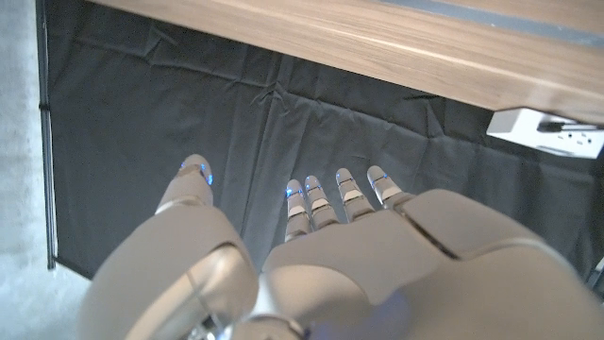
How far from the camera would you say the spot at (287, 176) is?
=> Looks like 22.2 in.
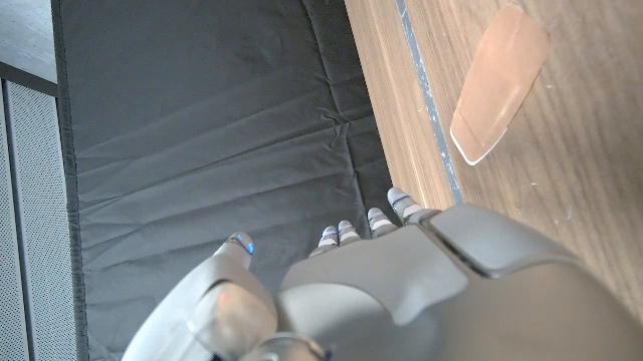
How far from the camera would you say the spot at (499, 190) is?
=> Looks like 6.4 in.
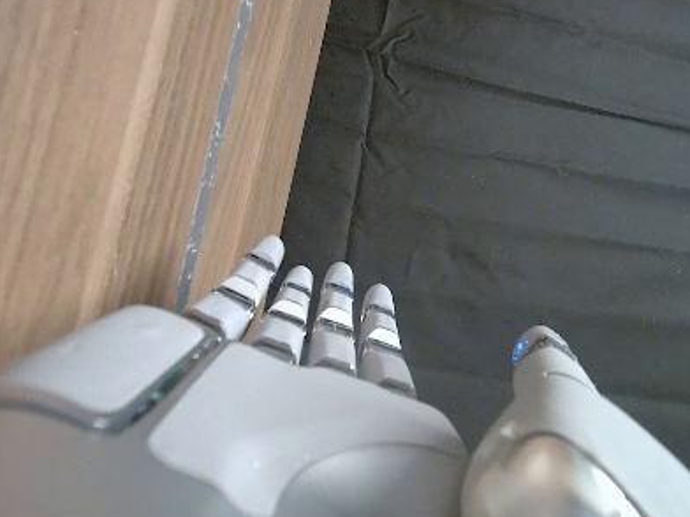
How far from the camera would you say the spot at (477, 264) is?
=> Looks like 21.2 in.
